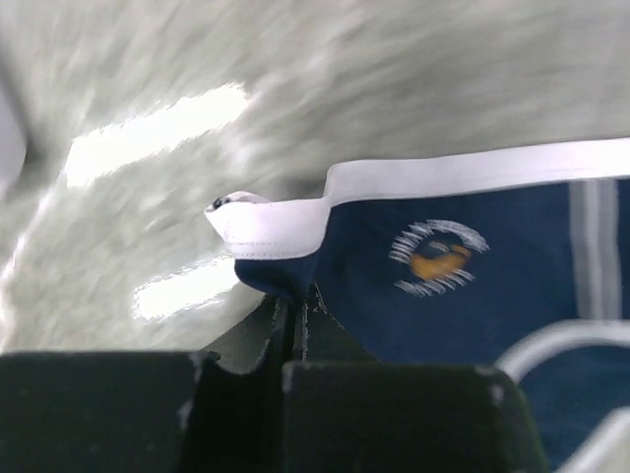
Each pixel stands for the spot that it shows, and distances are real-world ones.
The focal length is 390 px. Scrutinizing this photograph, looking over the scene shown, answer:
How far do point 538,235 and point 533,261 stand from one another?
13 millimetres

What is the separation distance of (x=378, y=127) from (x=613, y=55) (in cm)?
10.1

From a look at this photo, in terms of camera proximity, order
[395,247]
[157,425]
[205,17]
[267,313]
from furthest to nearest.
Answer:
[395,247]
[205,17]
[267,313]
[157,425]

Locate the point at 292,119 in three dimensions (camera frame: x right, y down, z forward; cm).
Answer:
(-0.9, -4.9, 15.9)

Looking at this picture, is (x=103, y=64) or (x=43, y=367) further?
(x=103, y=64)

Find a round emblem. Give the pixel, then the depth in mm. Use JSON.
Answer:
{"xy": [436, 258], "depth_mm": 179}

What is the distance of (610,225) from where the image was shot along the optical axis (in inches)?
6.95

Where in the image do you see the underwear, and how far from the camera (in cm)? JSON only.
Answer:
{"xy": [472, 296], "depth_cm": 18.5}

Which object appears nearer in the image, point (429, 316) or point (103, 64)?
point (103, 64)

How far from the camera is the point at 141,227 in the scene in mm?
170

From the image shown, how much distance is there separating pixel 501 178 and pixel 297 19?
0.359 ft

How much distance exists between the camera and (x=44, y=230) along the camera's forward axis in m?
0.17

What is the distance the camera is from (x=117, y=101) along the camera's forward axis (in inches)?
6.06

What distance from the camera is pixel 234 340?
86mm

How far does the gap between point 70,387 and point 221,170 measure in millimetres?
139

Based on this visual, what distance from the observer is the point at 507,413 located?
31 millimetres

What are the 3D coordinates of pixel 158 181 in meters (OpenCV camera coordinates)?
(-0.066, -0.024, 0.164)

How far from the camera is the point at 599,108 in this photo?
16.4 cm

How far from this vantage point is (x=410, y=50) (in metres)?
0.15
